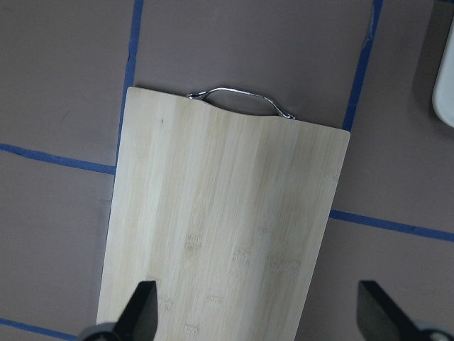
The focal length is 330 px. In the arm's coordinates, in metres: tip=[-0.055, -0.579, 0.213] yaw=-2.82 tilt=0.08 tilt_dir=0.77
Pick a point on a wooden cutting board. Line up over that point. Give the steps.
Wooden cutting board: at (224, 193)
Where the gripper would land: (255, 196)
Offset right in the picture ≈ -0.034 m
Offset up in the picture ≈ 0.003 m
Picture right, in the arm's axes = (cos(yaw), sin(yaw)) = (cos(-2.82), sin(-2.82)) = (-0.949, -0.316)
Picture up, in the arm's axes = (-sin(yaw), cos(yaw)) = (0.316, -0.949)
Move = offset right × picture right + offset up × picture up = -0.034 × (-0.949, -0.316) + 0.003 × (0.316, -0.949) = (0.033, 0.008) m
Goal = tip + move = (-0.055, -0.579) + (0.033, 0.008) = (-0.022, -0.571) m
Length of the move = √(0.033² + 0.008²) = 0.034 m
Lined up before moving (within 0.02 m)? 0.034 ≥ 0.02, so no
